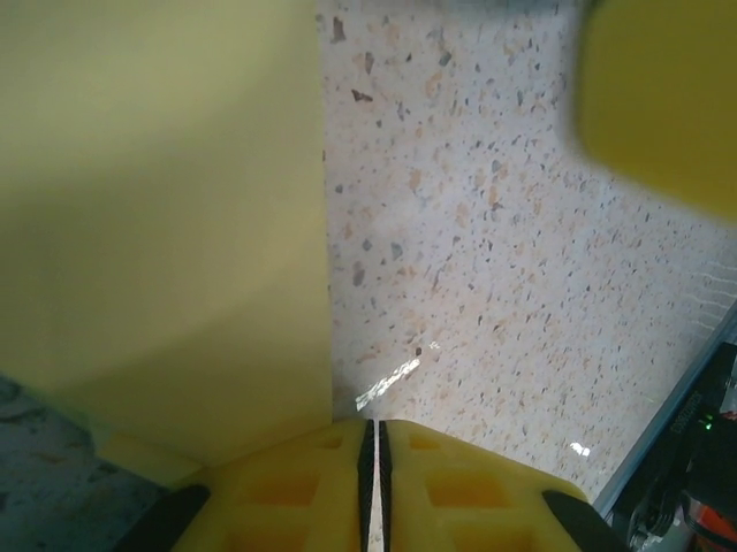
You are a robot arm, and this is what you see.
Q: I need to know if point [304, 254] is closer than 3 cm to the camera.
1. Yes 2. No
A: 2.
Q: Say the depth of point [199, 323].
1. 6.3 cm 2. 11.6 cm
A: 1.
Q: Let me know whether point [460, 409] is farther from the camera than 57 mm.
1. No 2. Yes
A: 2.
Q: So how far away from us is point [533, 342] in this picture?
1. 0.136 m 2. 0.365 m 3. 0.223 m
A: 1.
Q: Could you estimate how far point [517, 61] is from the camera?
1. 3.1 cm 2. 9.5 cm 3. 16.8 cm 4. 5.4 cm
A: 2.
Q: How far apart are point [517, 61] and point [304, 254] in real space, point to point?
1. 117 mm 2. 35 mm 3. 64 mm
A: 3.
